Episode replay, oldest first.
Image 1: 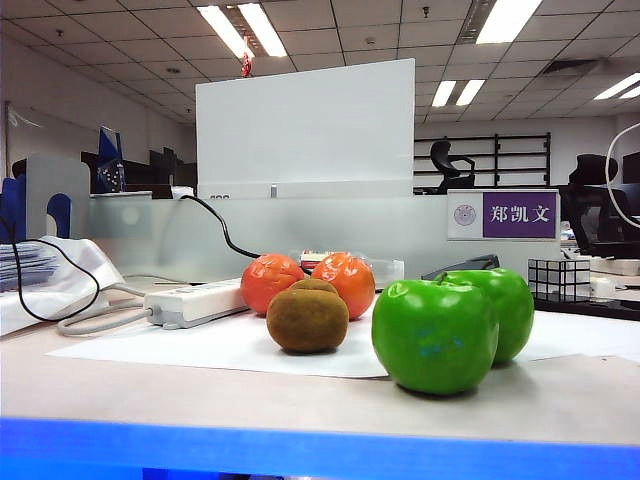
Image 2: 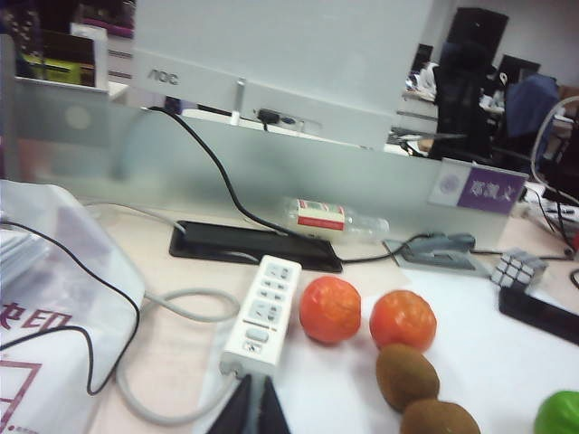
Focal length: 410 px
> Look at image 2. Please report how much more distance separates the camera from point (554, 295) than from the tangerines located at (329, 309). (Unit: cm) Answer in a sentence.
Point (554, 295) is farther by 27.8 centimetres.
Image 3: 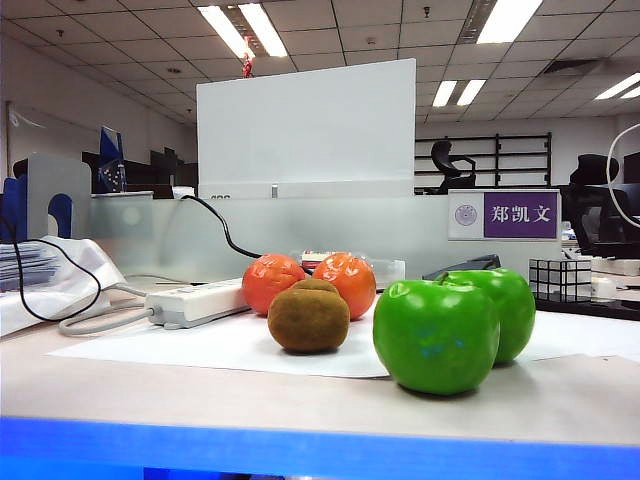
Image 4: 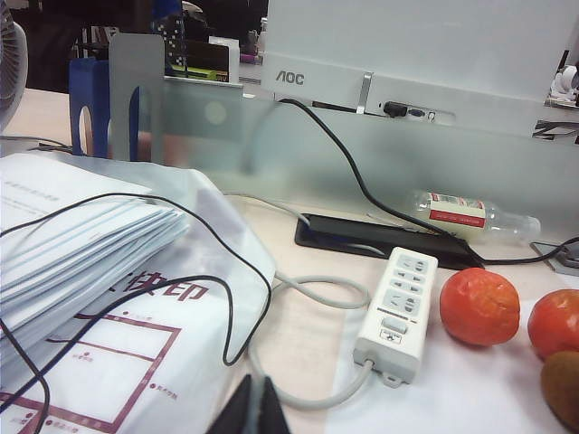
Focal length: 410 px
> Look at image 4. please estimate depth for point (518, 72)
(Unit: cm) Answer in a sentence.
It's 70.9 centimetres away.
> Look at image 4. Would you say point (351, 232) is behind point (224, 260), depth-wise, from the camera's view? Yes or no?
yes
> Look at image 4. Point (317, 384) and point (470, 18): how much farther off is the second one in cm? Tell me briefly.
Just about 35.6 centimetres.
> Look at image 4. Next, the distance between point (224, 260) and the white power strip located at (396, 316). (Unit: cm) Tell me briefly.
About 17.9 centimetres apart.
